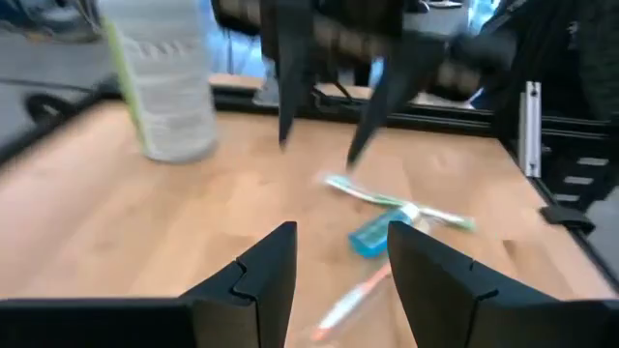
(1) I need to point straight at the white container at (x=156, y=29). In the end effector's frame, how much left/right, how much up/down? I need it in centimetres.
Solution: It's 17.6 centimetres to the left and 9.0 centimetres up.
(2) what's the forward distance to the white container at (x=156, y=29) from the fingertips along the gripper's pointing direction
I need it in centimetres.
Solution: 26.6 centimetres or so.
